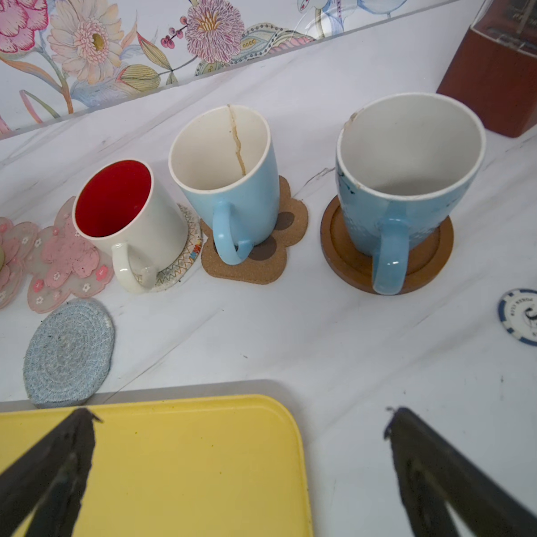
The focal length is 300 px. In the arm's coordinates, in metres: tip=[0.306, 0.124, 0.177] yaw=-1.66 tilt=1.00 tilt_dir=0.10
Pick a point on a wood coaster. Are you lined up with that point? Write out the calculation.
Wood coaster: at (340, 251)
Where the gripper would land if it went straight down: (291, 428)
Gap right in the picture ≈ 0.057 m
Gap up in the picture ≈ 0.134 m
Picture right, in the arm's axes = (cos(yaw), sin(yaw)) = (cos(-1.66), sin(-1.66)) = (-0.089, -0.996)
Picture up, in the arm's axes = (-sin(yaw), cos(yaw)) = (0.996, -0.089)
Move = gap right × picture right + gap up × picture up = 0.057 × (-0.089, -0.996) + 0.134 × (0.996, -0.089) = (0.128, -0.069) m
Target = tip + move = (0.306, 0.124) + (0.128, -0.069) = (0.434, 0.055) m
Length of the move = √(0.128² + (-0.069)²) = 0.145 m
Lined up (within 0.02 m)? 0.145 ≥ 0.02, so no
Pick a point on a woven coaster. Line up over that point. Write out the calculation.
Woven coaster: at (187, 260)
Where the gripper would land if it went straight down: (291, 428)
Gap right in the picture ≈ -0.099 m
Gap up in the picture ≈ 0.149 m
Picture right, in the arm's axes = (cos(yaw), sin(yaw)) = (cos(-1.66), sin(-1.66)) = (-0.089, -0.996)
Picture up, in the arm's axes = (-sin(yaw), cos(yaw)) = (0.996, -0.089)
Move = gap right × picture right + gap up × picture up = -0.099 × (-0.089, -0.996) + 0.149 × (0.996, -0.089) = (0.157, 0.085) m
Target = tip + move = (0.306, 0.124) + (0.157, 0.085) = (0.463, 0.209) m
Length of the move = √(0.157² + 0.085²) = 0.179 m
Already lined up (within 0.02 m)? 0.179 ≥ 0.02, so no
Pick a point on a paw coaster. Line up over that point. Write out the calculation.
Paw coaster: at (266, 255)
Where the gripper would land if it went straight down: (291, 428)
Gap right in the picture ≈ -0.013 m
Gap up in the picture ≈ 0.140 m
Picture right, in the arm's axes = (cos(yaw), sin(yaw)) = (cos(-1.66), sin(-1.66)) = (-0.089, -0.996)
Picture up, in the arm's axes = (-sin(yaw), cos(yaw)) = (0.996, -0.089)
Move = gap right × picture right + gap up × picture up = -0.013 × (-0.089, -0.996) + 0.140 × (0.996, -0.089) = (0.141, 0.000) m
Target = tip + move = (0.306, 0.124) + (0.141, 0.000) = (0.447, 0.124) m
Length of the move = √(0.141² + 0.000²) = 0.141 m
Already lined up (within 0.02 m)? 0.141 ≥ 0.02, so no
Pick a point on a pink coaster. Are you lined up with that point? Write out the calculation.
Pink coaster: at (6, 279)
Where the gripper would land if it went straight down: (291, 428)
Gap right in the picture ≈ -0.352 m
Gap up in the picture ≈ 0.160 m
Picture right, in the arm's axes = (cos(yaw), sin(yaw)) = (cos(-1.66), sin(-1.66)) = (-0.089, -0.996)
Picture up, in the arm's axes = (-sin(yaw), cos(yaw)) = (0.996, -0.089)
Move = gap right × picture right + gap up × picture up = -0.352 × (-0.089, -0.996) + 0.160 × (0.996, -0.089) = (0.191, 0.336) m
Target = tip + move = (0.306, 0.124) + (0.191, 0.336) = (0.497, 0.460) m
Length of the move = √(0.191² + 0.336²) = 0.386 m
Lined up (within 0.02 m)? 0.386 ≥ 0.02, so no
